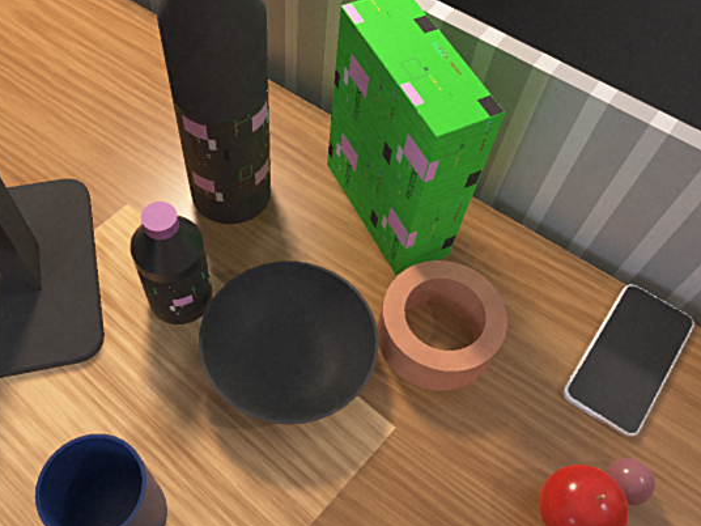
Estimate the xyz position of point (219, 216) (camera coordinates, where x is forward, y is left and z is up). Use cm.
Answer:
(72.3, 13.9, 4.9)

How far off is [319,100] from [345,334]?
33.5 centimetres

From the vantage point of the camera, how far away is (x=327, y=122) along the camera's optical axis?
821mm

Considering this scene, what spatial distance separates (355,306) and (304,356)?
68 mm

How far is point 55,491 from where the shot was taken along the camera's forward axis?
50.9cm

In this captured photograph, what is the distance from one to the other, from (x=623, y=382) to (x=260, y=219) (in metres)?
0.40

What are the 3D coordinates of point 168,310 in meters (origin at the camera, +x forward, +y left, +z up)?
(0.642, 0.173, -0.045)

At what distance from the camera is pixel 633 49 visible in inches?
84.73

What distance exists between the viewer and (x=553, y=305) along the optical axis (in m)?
0.72

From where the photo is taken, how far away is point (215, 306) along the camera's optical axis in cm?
63.6

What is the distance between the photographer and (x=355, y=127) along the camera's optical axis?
67.5 centimetres

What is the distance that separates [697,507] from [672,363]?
0.444 ft

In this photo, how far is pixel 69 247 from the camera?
2.264ft

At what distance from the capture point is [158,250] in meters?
0.58
